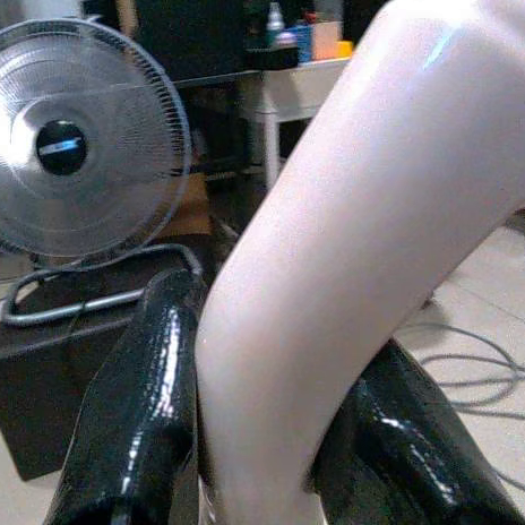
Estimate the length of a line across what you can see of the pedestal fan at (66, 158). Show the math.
Physical size: about 49.9 cm
Edges: (34, 22), (101, 307)
Apparent size = sqrt((101 - 34)^2 + (307 - 22)^2) = 293 px
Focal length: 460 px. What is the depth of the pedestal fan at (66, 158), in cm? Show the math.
Depth = focal length * physical size / apparent size = 460 * 49.9 / 293 = 78.3 cm
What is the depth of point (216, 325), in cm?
6.4
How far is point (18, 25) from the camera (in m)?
0.751
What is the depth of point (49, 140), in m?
0.756
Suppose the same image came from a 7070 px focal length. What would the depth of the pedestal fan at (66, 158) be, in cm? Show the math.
Depth = focal length * physical size / apparent size = 7070 * 49.9 / 293 = 1204.1 cm
